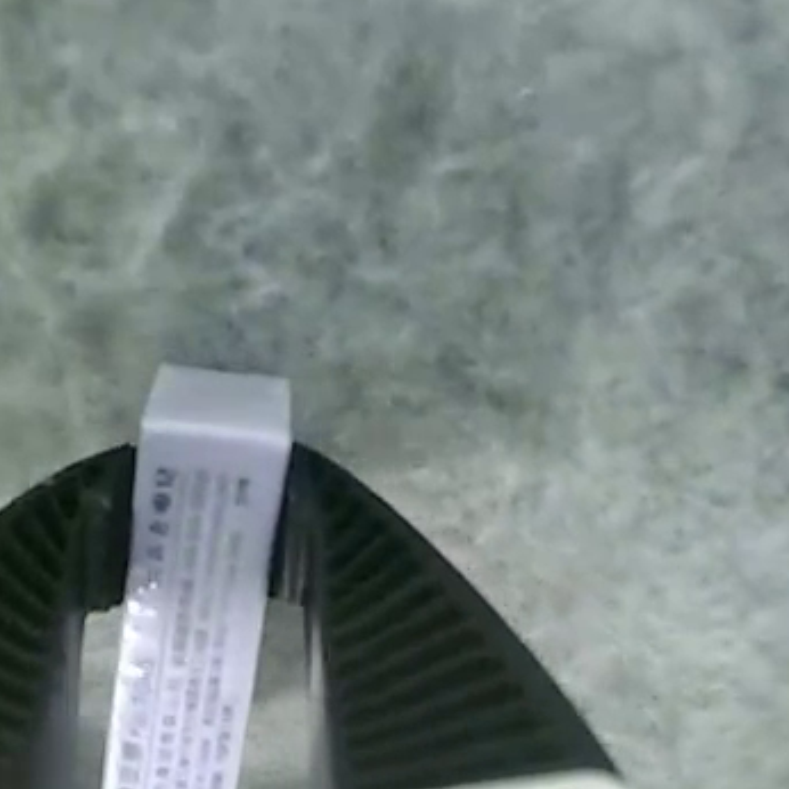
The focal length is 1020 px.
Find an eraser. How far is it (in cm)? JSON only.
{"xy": [199, 555], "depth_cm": 11.7}
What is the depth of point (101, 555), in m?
0.114
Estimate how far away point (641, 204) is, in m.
0.116
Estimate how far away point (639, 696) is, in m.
0.142
